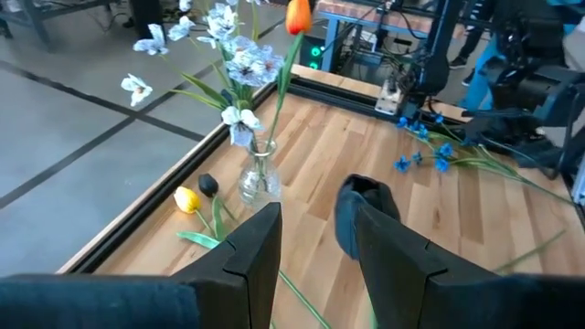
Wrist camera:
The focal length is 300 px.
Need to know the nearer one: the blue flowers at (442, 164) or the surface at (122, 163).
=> It looks like the blue flowers at (442, 164) is nearer.
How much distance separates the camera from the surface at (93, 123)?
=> 208.2 centimetres, roughly.
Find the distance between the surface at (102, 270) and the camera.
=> Around 41.9 centimetres.
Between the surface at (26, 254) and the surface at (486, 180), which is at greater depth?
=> The surface at (26, 254).
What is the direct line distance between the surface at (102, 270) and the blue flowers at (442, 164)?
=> Around 66.4 centimetres.
